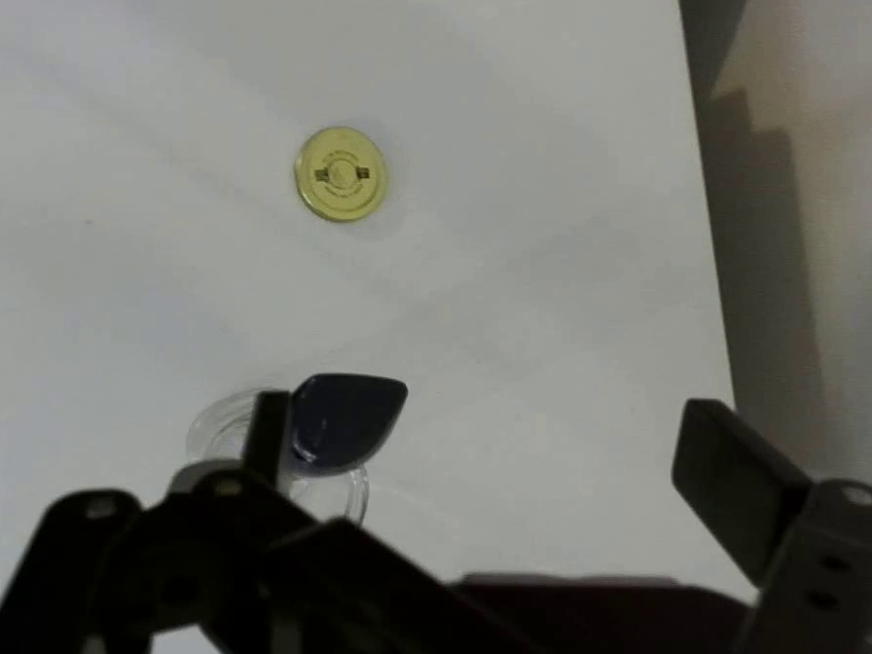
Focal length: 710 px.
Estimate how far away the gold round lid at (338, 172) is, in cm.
50.1
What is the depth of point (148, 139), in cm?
47.5
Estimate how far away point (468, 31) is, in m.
0.550
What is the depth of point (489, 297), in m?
0.550
